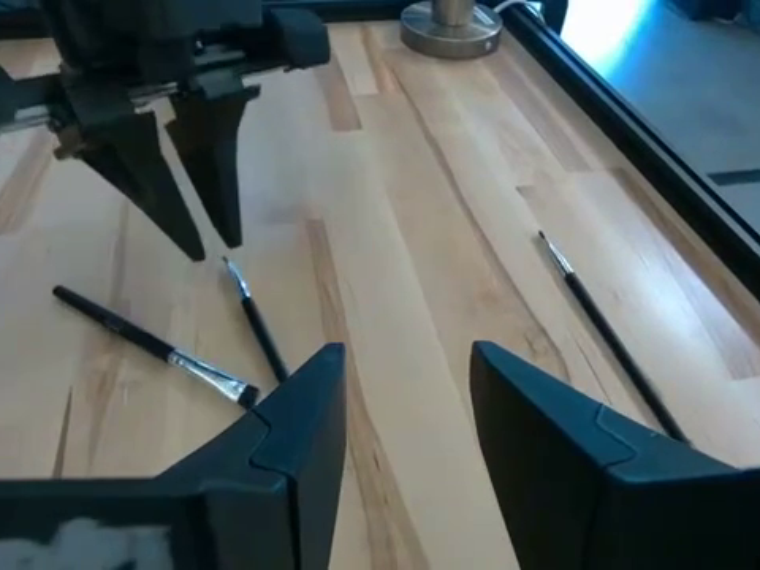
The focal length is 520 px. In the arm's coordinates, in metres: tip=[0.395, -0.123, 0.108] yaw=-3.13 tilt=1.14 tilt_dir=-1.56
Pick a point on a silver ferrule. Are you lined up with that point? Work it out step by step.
Silver ferrule: at (208, 372)
Spot straight below the gripper: (395, 550)
Offset right in the image ≈ -0.086 m
Offset up in the image ≈ 0.075 m
Image right, in the arm's axes = (cos(yaw), sin(yaw)) = (cos(-3.13), sin(-3.13)) = (-1.000, -0.012)
Image up, in the arm's axes = (-sin(yaw), cos(yaw)) = (0.012, -1.000)
Move = offset right × image right + offset up × image up = -0.086 × (-1.000, -0.012) + 0.075 × (0.012, -1.000) = (0.087, -0.074) m
New position = tip + move = (0.395, -0.123) + (0.087, -0.074) = (0.482, -0.197) m
Distance to move = √(0.087² + (-0.074)²) = 0.114 m
Lined up (within 0.02 m)? 0.114 ≥ 0.02, so no
